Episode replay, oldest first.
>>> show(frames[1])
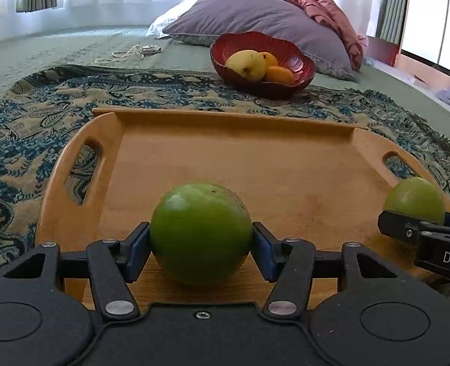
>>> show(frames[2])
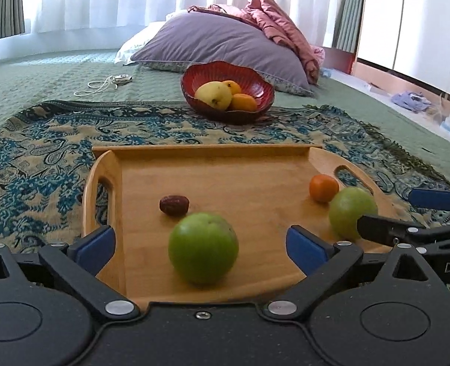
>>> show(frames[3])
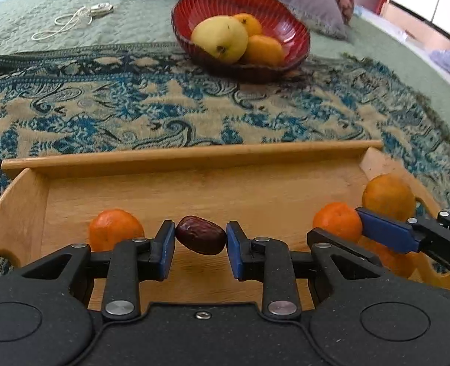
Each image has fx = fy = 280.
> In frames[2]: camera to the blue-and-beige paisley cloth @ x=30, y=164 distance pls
roughly 329 millimetres
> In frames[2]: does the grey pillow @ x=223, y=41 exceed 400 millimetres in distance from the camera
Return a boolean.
true
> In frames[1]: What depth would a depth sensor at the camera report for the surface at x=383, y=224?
roughly 193 millimetres
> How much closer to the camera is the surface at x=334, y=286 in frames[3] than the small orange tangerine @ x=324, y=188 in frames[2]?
265 millimetres
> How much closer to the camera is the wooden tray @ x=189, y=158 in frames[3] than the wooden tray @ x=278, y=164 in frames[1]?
70 millimetres
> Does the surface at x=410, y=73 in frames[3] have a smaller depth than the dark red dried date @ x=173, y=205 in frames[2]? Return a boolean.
false
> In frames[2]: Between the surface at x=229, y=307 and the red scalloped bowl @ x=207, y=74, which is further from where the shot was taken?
the red scalloped bowl @ x=207, y=74
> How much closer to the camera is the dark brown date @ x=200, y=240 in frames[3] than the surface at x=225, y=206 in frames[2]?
178 millimetres
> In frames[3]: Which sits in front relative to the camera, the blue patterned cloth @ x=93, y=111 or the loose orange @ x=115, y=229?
the loose orange
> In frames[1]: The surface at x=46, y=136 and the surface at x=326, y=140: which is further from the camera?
the surface at x=326, y=140
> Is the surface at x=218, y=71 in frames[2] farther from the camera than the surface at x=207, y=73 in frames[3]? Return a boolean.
true
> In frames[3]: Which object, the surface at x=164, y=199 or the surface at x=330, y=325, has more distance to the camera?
the surface at x=164, y=199
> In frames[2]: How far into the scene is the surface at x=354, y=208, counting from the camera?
roughly 273 millimetres
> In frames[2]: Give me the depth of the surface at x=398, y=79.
roughly 1277 millimetres
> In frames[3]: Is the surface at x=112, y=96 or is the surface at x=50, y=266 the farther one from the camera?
the surface at x=112, y=96
